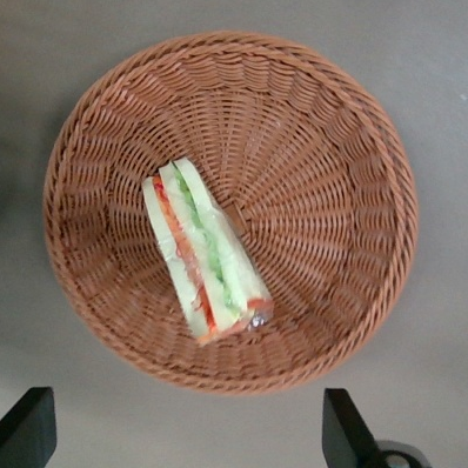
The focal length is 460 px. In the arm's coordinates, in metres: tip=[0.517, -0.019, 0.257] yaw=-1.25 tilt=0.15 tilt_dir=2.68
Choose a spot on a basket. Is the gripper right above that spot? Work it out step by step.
Basket: pixel (341, 182)
Where the gripper would land: (232, 261)
Offset right in the picture ≈ 0.085 m
Offset up in the picture ≈ 0.043 m
Picture right, in the arm's axes = (cos(yaw), sin(yaw)) = (cos(-1.25), sin(-1.25)) = (0.315, -0.949)
Picture up, in the arm's axes = (-sin(yaw), cos(yaw)) = (0.949, 0.315)
Move = offset right · picture right + offset up · picture up = 0.085 · (0.315, -0.949) + 0.043 · (0.949, 0.315) = (0.068, -0.067) m
Target = tip + move = (0.517, -0.019) + (0.068, -0.067) = (0.585, -0.086) m
Length of the move = √(0.068² + (-0.067)²) = 0.095 m
Lined up (within 0.02 m)? 0.095 ≥ 0.02, so no
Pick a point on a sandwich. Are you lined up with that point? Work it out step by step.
Sandwich: pixel (204, 252)
Where the gripper would land: (232, 261)
Offset right in the picture ≈ -0.019 m
Offset up in the picture ≈ 0.005 m
Picture right, in the arm's axes = (cos(yaw), sin(yaw)) = (cos(-1.25), sin(-1.25)) = (0.315, -0.949)
Picture up, in the arm's axes = (-sin(yaw), cos(yaw)) = (0.949, 0.315)
Move = offset right · picture right + offset up · picture up = -0.019 · (0.315, -0.949) + 0.005 · (0.949, 0.315) = (-0.001, 0.020) m
Target = tip + move = (0.517, -0.019) + (-0.001, 0.020) = (0.516, 0.001) m
Length of the move = √((-0.001)² + 0.020²) = 0.02002 m
Lined up (within 0.02 m)? 0.02002 ≥ 0.02, so no
